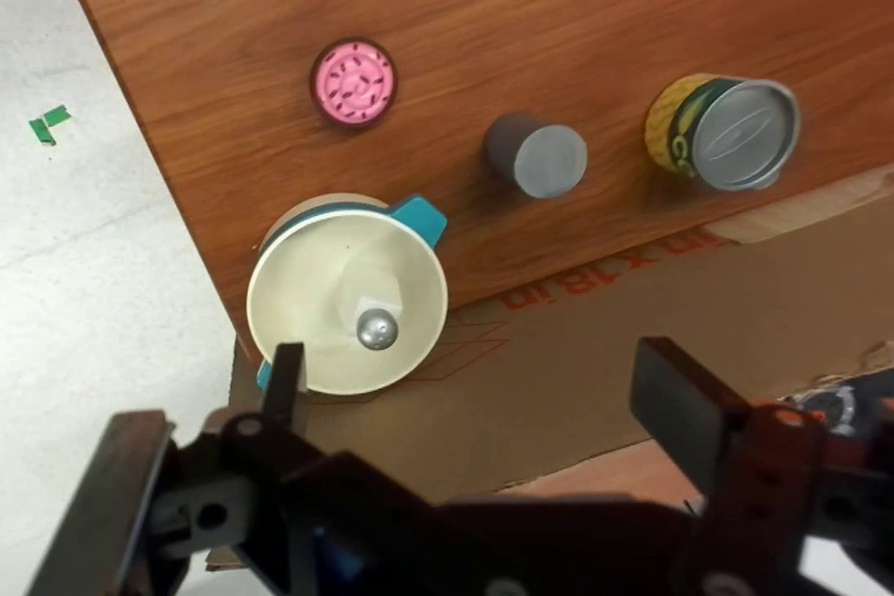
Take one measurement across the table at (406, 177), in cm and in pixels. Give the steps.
Actual span ≈ 48.7 cm
Edges: (165, 177), (843, 177)
Span in the image = 843 − 165 = 678 px
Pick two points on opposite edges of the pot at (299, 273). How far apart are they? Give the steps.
Actual span ≈ 11.6 cm
Edges: (247, 294), (447, 294)
Span in the image = 447 − 247 = 200 px
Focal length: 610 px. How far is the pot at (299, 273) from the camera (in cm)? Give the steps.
Distance = focal length × actual span / span in the image = 610 × 11.6 / 200 = 35.4 cm
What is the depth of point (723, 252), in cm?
41.6
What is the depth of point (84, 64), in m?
1.013
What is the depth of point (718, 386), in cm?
13.2
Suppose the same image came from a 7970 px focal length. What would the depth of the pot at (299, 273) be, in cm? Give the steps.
Distance = focal length × actual span / span in the image = 7970 × 11.6 / 200 = 462.3 cm
